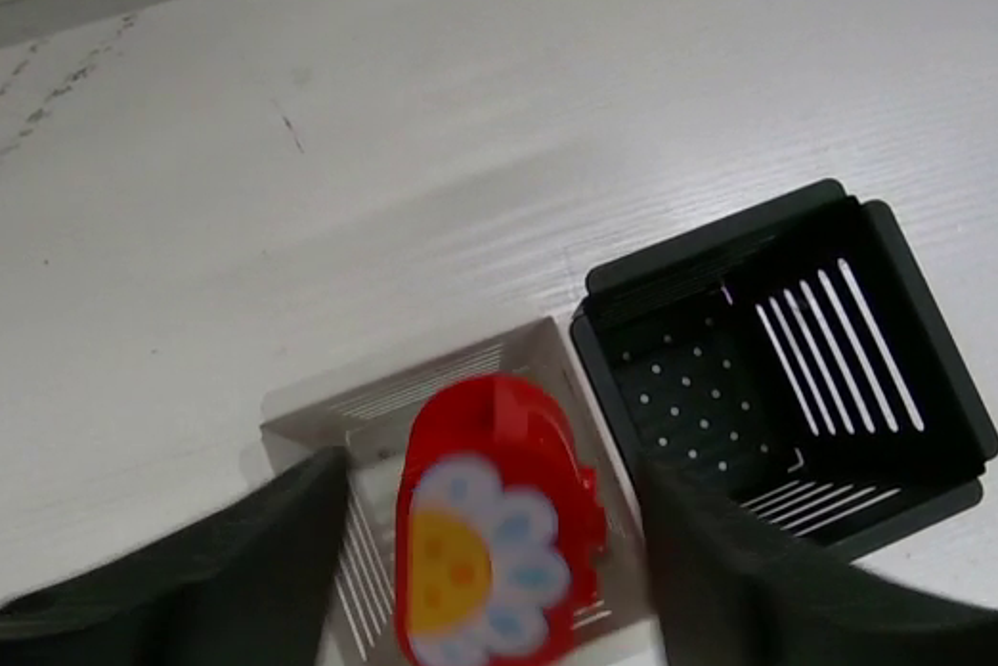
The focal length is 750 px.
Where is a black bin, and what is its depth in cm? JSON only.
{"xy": [769, 351], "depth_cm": 27.0}
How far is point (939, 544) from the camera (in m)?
0.28
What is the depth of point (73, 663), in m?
0.06
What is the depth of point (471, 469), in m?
0.13
